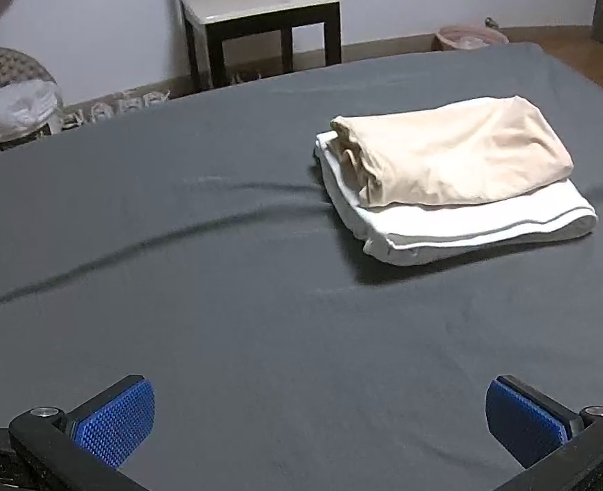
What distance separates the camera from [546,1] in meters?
2.21

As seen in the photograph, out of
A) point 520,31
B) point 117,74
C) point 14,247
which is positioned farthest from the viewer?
point 520,31

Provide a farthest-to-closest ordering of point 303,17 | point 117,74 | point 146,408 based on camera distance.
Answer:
point 117,74 → point 303,17 → point 146,408

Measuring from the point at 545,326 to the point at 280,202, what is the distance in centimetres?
23.0

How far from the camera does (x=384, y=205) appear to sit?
35.2 cm

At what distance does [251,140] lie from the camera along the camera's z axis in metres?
0.51

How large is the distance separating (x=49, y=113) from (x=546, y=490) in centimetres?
151.3

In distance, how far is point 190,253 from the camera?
0.39m

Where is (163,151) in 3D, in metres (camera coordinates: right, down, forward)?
(-0.139, -0.095, 0.507)

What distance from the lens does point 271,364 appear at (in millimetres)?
310

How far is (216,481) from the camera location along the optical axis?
0.824 ft

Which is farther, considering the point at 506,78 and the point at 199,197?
the point at 506,78

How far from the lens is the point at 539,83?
2.004 ft

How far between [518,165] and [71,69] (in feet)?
5.37

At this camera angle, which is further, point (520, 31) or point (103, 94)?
point (520, 31)

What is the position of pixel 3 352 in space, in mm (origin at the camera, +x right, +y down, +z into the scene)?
(-225, 78, 337)

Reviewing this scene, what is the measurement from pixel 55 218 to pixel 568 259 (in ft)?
1.45

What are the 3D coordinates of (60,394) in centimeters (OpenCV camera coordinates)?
(-15.9, 9.6, 30.4)

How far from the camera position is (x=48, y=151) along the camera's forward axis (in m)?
0.54

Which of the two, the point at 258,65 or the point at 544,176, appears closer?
the point at 544,176

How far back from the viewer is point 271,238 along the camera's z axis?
397 millimetres

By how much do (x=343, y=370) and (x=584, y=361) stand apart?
154 millimetres

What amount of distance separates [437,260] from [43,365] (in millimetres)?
290
